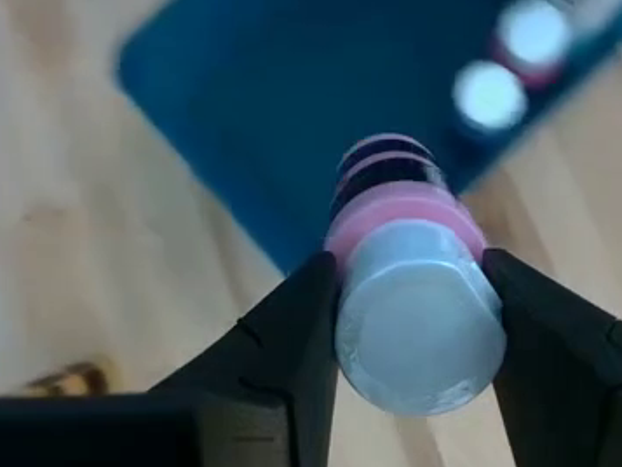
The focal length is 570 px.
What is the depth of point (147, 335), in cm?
36.1
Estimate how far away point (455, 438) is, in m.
0.335
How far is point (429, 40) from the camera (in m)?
0.351
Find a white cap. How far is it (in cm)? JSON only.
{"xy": [419, 326], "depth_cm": 8.5}
